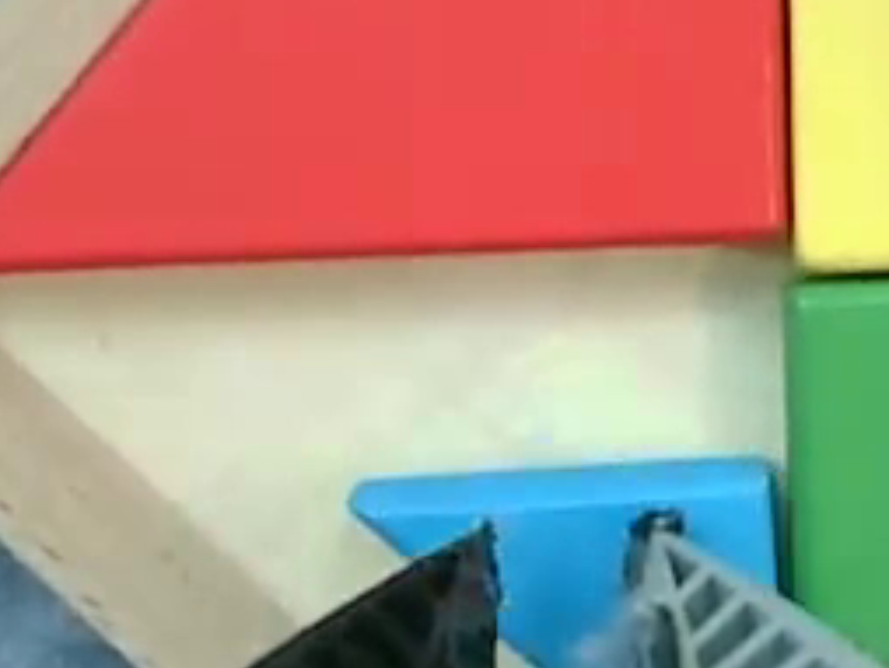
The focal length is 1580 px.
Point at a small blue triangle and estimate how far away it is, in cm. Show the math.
Position in the image: (561, 522)
Endpoints: (560, 470), (572, 662)
Size in the image = sqrt((572 - 560)**2 + (662 - 470)**2) = 192 px
True size ~ 1.6 cm
Depth = focal length * true size / size in the image = 1580 * 1.6 / 192 = 13.2 cm
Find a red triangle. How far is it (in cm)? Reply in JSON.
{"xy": [477, 19], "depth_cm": 11.9}
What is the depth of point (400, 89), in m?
0.121
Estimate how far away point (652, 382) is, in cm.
12.9
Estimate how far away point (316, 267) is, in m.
0.130
